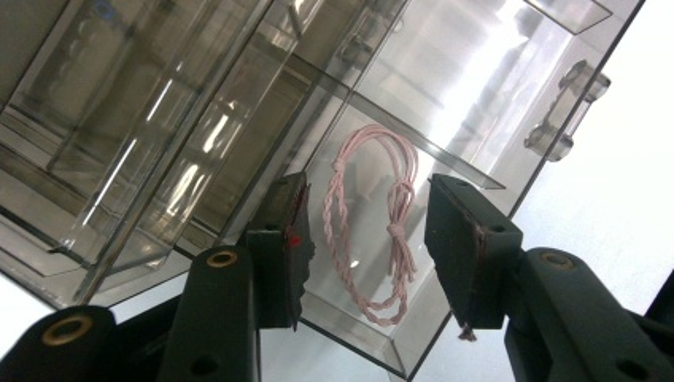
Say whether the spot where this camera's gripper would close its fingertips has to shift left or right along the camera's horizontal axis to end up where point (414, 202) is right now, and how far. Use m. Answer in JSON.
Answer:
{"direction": "right", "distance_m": 0.028}

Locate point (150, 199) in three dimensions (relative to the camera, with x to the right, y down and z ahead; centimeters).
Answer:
(-3.9, 0.2, 7.2)

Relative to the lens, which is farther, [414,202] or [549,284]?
[414,202]

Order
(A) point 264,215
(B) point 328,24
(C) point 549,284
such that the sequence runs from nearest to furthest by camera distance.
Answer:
(C) point 549,284 → (A) point 264,215 → (B) point 328,24

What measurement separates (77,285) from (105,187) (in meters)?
0.021

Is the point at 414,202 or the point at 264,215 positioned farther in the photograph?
the point at 414,202

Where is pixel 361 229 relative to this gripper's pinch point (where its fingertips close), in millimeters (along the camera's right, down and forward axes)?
(2, 11, 56)

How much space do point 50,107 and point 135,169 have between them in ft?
0.482

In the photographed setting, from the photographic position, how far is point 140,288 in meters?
0.090

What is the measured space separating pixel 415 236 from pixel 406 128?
0.053 m

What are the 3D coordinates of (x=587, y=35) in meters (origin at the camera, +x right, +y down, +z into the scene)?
(0.118, -0.074, 0.162)

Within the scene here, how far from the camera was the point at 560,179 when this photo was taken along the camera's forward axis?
0.167m

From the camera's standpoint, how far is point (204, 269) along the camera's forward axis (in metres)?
0.068

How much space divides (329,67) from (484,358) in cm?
16.1

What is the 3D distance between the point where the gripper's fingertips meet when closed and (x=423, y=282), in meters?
0.073

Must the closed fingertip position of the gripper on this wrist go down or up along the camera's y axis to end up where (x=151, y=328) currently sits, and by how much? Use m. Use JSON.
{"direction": "down", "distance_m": 0.018}

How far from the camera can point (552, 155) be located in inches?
4.84

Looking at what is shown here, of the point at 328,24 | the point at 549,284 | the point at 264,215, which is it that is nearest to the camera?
the point at 549,284

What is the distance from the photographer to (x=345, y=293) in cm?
17.0

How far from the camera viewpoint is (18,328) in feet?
0.585

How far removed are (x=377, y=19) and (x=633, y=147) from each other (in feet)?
0.454

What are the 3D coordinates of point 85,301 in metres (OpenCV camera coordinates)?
(-0.052, 0.023, 0.071)

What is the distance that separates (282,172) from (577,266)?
0.423 feet

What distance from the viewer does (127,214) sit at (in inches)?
2.79

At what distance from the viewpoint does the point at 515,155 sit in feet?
0.550

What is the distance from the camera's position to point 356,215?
170mm

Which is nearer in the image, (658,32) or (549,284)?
(549,284)
